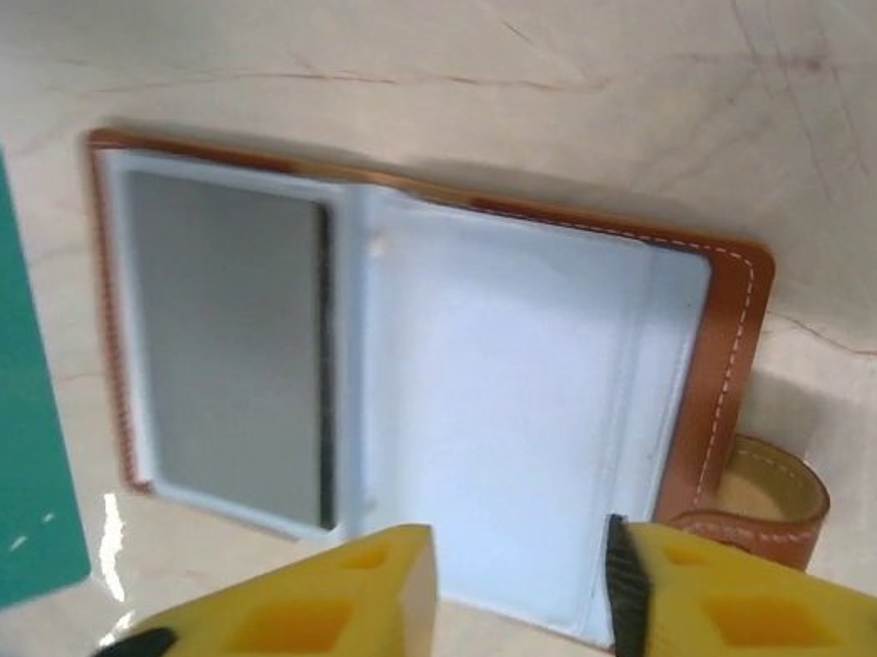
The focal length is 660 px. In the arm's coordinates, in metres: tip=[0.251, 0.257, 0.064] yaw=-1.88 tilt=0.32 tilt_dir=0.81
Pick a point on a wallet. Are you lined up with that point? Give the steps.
Wallet: pixel (522, 391)
Spot straight below the gripper: (585, 416)
Offset right in the image ≈ -0.014 m
Offset up in the image ≈ 0.004 m
Image right, in the arm's axes = (cos(yaw), sin(yaw)) = (cos(-1.88), sin(-1.88)) = (-0.304, -0.953)
Image up, in the arm's axes = (-sin(yaw), cos(yaw)) = (0.953, -0.304)
Move = offset right × image right + offset up × image up = -0.014 × (-0.304, -0.953) + 0.004 × (0.953, -0.304) = (0.008, 0.012) m
New position = tip + move = (0.251, 0.257) + (0.008, 0.012) = (0.259, 0.269) m
Length of the move = √(0.008² + 0.012²) = 0.014 m
Lined up (within 0.02 m)? 0.014 < 0.02, so yes
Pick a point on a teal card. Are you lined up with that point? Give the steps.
Teal card: pixel (19, 408)
Spot straight below the gripper: (585, 416)
Offset right in the image ≈ -0.085 m
Offset up in the image ≈ 0.015 m
Image right, in the arm's axes = (cos(yaw), sin(yaw)) = (cos(-1.88), sin(-1.88)) = (-0.304, -0.953)
Image up, in the arm's axes = (-sin(yaw), cos(yaw)) = (0.953, -0.304)
Move = offset right × image right + offset up × image up = -0.085 × (-0.304, -0.953) + 0.015 × (0.953, -0.304) = (0.040, 0.076) m
New position = tip + move = (0.251, 0.257) + (0.040, 0.076) = (0.291, 0.333) m
Length of the move = √(0.040² + 0.076²) = 0.086 m
Lined up (within 0.02 m)? 0.086 ≥ 0.02, so no
